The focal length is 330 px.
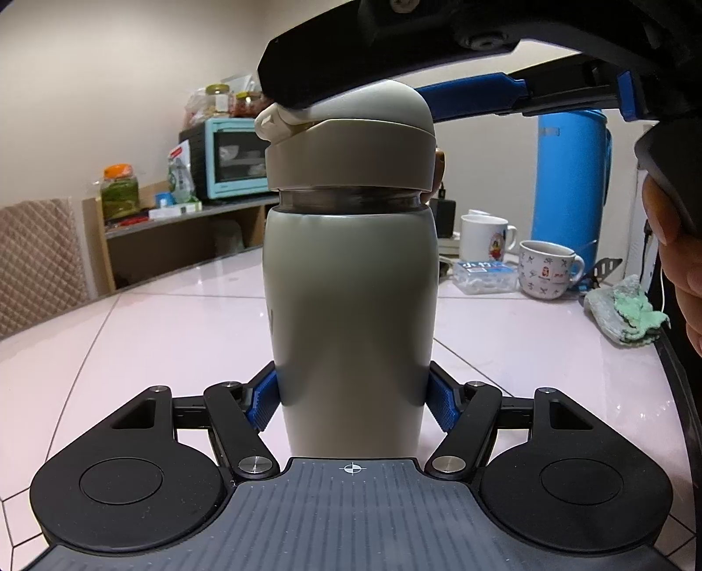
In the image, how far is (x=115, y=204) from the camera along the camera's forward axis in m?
0.865

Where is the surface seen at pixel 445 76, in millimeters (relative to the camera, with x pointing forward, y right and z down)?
(874, 300, -691)

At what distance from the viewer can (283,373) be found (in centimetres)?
11.0

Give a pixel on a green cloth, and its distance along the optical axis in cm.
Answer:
[628,312], 29.7 cm

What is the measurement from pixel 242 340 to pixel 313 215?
0.857 ft

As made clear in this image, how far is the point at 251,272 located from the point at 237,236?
0.715 m

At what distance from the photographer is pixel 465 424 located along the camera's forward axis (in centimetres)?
7.7

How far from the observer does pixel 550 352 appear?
0.928 feet

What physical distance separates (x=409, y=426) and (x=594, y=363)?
0.260 m

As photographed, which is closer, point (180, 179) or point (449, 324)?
point (449, 324)

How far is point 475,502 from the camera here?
0.164ft

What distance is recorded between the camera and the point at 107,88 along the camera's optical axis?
0.785m

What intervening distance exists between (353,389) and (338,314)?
0.026m

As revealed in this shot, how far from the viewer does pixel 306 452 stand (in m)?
0.116

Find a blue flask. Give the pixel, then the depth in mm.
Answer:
(571, 185), 391 mm

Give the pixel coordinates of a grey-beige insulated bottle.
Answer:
[351, 308]

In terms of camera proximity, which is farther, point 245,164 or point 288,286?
point 245,164

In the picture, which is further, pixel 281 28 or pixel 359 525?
pixel 281 28

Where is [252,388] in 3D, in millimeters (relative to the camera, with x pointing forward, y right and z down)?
(104, -33, 33)

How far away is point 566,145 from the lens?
376mm

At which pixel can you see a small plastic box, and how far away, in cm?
[483,275], 42.0 cm
